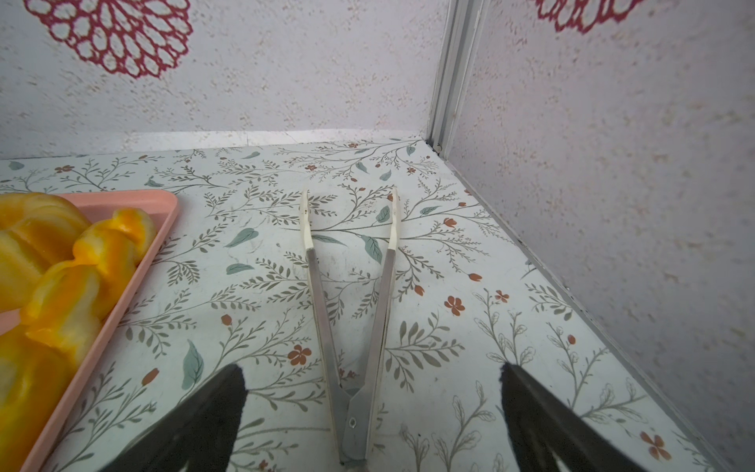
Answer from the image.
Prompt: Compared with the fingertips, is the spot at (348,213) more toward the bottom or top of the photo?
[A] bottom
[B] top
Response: [B] top

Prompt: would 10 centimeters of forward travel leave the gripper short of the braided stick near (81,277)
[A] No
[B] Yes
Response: [A] No

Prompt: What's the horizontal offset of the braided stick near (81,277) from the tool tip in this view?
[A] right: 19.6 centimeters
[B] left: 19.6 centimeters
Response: [B] left: 19.6 centimeters

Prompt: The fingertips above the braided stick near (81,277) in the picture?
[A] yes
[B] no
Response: [B] no

